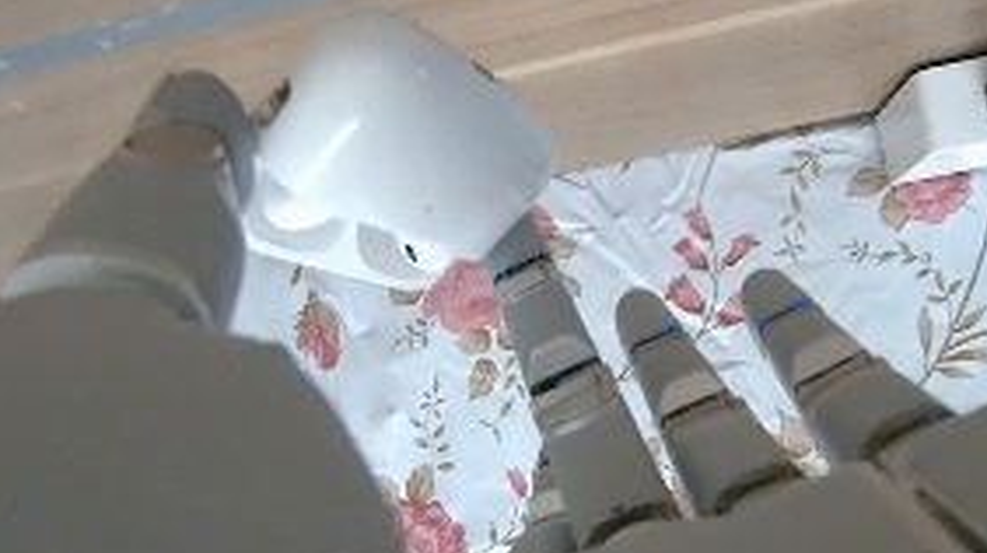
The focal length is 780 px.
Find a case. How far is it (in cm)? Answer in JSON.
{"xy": [393, 155], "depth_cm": 12.3}
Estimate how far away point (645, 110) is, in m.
0.419
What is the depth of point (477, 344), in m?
0.510
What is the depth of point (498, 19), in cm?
29.6
